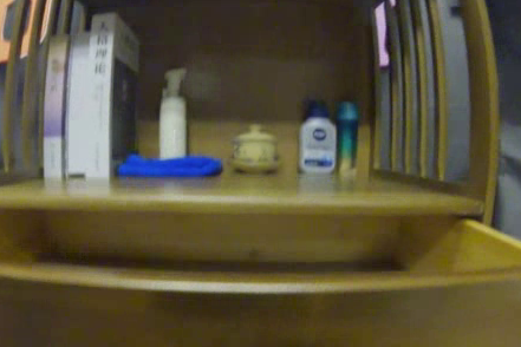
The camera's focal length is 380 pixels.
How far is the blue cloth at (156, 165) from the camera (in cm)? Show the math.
Actual size ≈ 14.8 cm
Edges: (118, 165), (221, 165)
Size in pixels = 221 − 118 = 103 px
Depth = focal length × actual size / size in pixels = 380 × 14.8 / 103 = 54.6 cm
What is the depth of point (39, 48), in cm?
48.3
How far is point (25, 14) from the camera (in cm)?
38.1
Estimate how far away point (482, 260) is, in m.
0.267
